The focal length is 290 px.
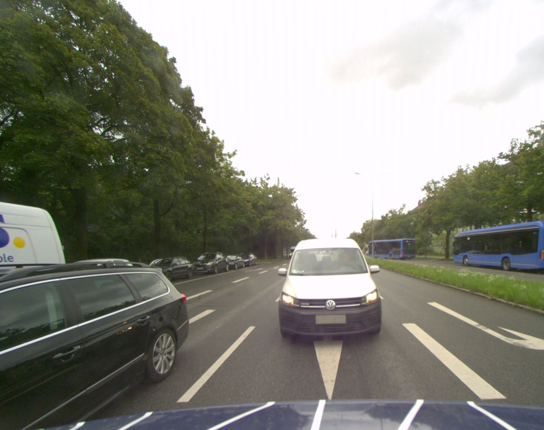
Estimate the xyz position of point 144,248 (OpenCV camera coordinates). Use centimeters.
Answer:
(-1156, 334, 2942)

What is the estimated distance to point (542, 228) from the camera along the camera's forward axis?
573 inches

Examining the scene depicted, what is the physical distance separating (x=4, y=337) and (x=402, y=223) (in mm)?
56827

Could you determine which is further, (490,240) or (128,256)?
(128,256)

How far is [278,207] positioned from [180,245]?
51.9 feet

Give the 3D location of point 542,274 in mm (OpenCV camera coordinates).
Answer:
(16942, 3566, 15099)

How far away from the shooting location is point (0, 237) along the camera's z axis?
5.91 m

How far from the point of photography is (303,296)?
4512mm

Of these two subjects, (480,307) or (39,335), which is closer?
(39,335)

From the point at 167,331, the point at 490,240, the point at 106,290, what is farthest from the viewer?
the point at 490,240

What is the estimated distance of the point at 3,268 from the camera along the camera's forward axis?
5769mm

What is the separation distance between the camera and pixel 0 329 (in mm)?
2573

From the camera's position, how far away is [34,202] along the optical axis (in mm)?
24155

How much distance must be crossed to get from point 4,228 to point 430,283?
1267 centimetres

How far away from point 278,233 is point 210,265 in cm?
3888

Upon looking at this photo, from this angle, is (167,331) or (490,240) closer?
(167,331)

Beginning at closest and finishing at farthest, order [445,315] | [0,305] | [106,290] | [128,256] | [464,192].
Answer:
[0,305] → [106,290] → [445,315] → [128,256] → [464,192]

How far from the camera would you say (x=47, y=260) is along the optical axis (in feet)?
21.4

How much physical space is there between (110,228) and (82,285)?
3036cm

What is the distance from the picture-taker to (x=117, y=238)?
27060 mm

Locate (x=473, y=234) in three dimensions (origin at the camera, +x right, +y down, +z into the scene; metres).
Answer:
(17.61, 1.55, 22.61)

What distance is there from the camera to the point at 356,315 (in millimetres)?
4200

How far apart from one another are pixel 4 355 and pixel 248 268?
2683 centimetres
